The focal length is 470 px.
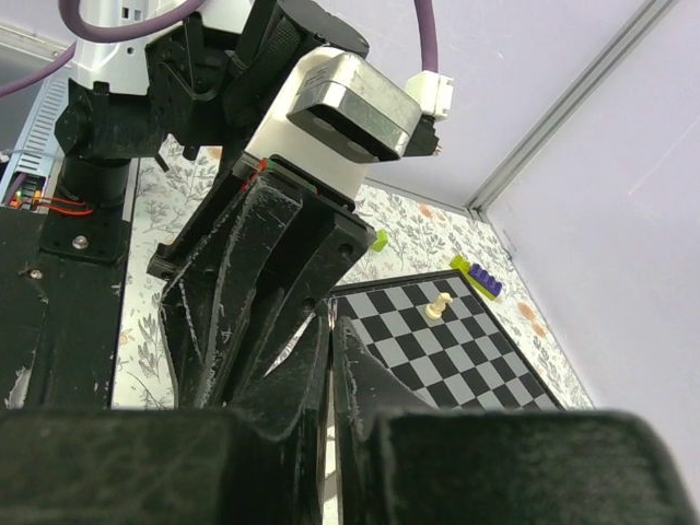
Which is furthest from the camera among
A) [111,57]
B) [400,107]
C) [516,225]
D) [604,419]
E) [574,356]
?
[516,225]

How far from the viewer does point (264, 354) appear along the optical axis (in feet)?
0.708

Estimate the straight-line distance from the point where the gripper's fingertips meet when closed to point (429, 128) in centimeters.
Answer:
9.7

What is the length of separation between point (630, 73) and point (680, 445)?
615 millimetres

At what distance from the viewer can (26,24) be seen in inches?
25.58

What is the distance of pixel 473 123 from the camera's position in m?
0.932

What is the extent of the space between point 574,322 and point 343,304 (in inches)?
19.01

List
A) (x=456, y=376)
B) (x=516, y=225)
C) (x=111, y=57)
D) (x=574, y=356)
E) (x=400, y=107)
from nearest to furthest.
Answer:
(x=400, y=107)
(x=111, y=57)
(x=456, y=376)
(x=574, y=356)
(x=516, y=225)

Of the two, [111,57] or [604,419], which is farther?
[111,57]

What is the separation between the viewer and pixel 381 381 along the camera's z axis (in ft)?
0.300

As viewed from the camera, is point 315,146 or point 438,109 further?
point 315,146

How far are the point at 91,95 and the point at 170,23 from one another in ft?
0.515

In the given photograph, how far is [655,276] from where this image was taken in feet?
2.444

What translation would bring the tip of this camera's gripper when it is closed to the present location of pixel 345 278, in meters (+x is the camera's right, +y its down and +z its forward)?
(-0.001, 0.002, 0.500)

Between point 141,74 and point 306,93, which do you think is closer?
point 306,93

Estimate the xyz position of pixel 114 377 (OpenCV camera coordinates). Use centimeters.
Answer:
(-20.6, 10.1, 40.3)

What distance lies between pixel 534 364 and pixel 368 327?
1.072 feet

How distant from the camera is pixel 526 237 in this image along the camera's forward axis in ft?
3.179

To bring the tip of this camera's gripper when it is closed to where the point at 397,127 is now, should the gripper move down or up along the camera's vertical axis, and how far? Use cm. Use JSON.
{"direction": "up", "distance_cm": 7.3}

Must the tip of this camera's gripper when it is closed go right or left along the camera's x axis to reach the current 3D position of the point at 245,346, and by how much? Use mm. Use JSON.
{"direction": "left", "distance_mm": 42}

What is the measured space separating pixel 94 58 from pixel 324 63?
30.1 centimetres

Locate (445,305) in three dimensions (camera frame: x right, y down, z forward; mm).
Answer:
(139, 63, 695)

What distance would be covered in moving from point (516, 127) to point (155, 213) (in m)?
0.730

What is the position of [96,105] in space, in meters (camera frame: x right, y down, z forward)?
(-0.223, -0.138, 0.407)

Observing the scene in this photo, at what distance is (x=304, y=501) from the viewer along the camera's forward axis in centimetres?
6.1

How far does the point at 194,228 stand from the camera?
0.234m

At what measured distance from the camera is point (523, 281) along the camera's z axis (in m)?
0.925
